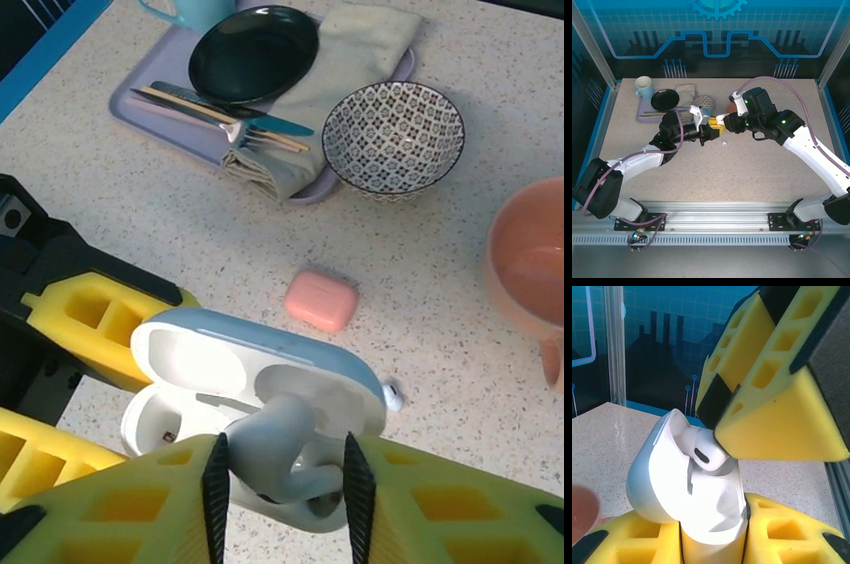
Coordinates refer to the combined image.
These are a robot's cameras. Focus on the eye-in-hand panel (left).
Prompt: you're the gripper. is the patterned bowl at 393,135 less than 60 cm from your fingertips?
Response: Yes.

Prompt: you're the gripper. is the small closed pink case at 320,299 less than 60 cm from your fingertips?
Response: Yes.

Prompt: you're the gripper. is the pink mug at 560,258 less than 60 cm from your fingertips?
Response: Yes.

